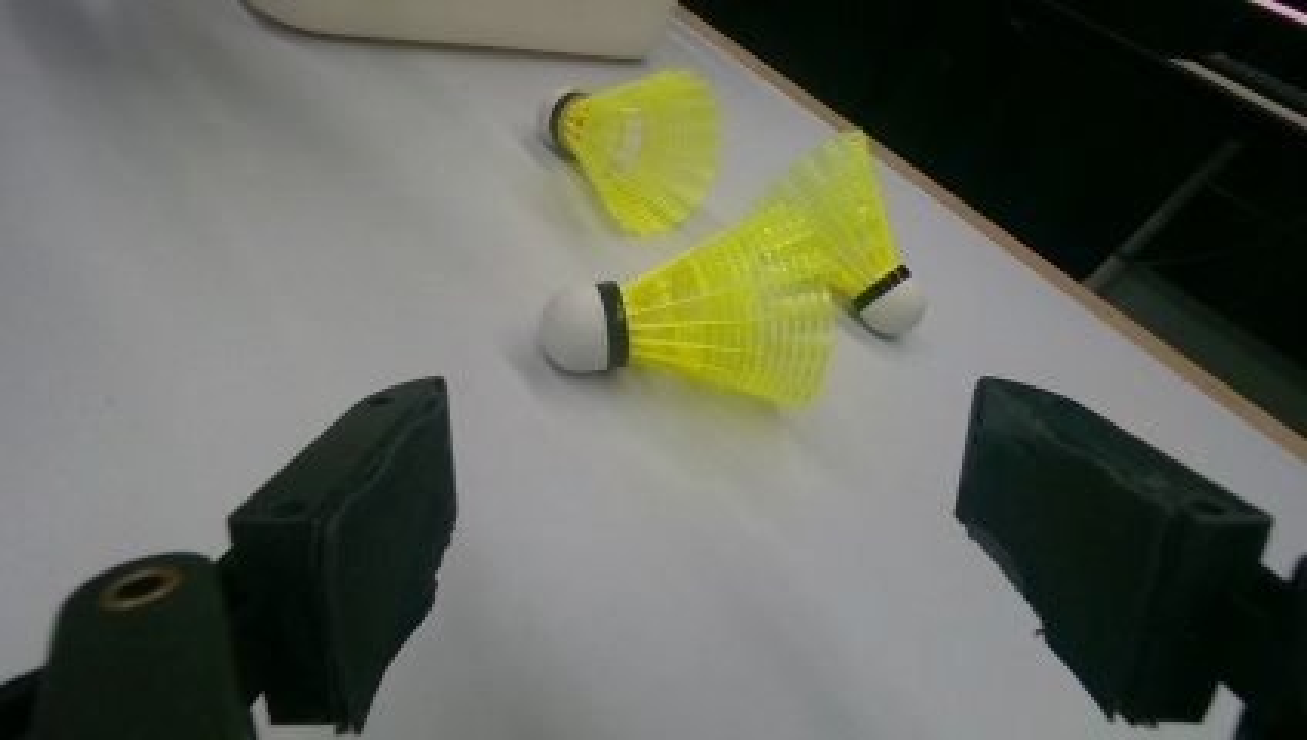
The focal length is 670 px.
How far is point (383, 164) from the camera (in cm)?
25.5
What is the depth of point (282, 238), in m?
0.208
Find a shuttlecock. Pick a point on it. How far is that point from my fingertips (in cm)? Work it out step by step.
Where the fingertips would meet: at (704, 421), depth ≈ 11.2 cm
Shuttlecock: at (636, 131), depth ≈ 27.8 cm
Forward = object depth − fingertip depth = 27.8 − 11.2 = 16.6 cm
Right of the fingertips ≈ -1.5 cm
Down from the fingertips ≈ -10.8 cm
Straight-line distance = √(forward² + right² + down²) = √(16.6² + (-1.5)² + (-10.8)²) = 19.9 cm
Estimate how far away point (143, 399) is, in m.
0.155
